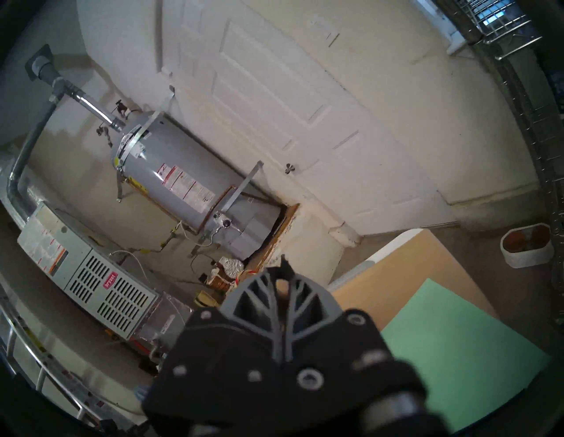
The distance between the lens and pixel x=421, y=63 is 23.4 in.
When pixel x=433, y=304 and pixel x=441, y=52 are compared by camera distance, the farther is pixel x=441, y=52.
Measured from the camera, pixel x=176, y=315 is 56.4 in away.
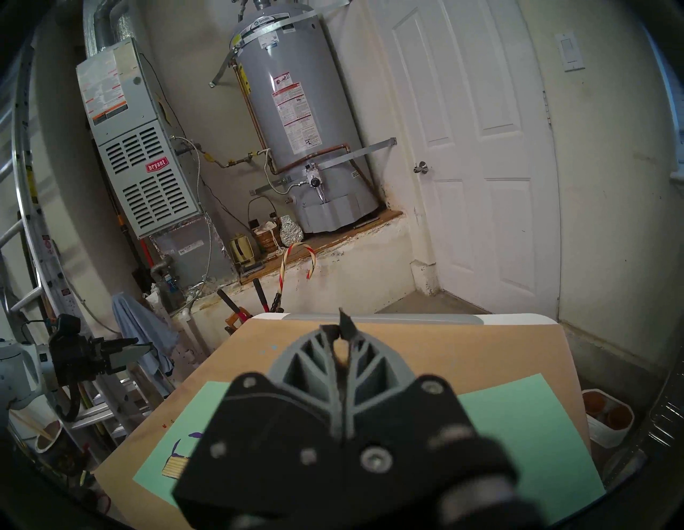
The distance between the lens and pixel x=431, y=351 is 14.9 in.
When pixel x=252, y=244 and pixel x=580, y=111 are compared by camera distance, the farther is pixel x=252, y=244.
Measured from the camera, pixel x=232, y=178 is 78.1 in away.
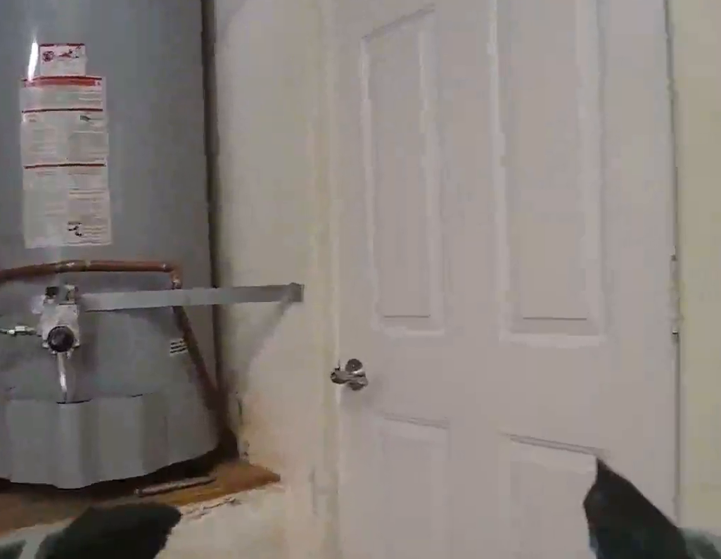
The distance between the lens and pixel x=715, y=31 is 34.3 in.
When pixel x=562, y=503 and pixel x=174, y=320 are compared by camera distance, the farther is pixel x=174, y=320.
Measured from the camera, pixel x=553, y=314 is 44.1 in away.
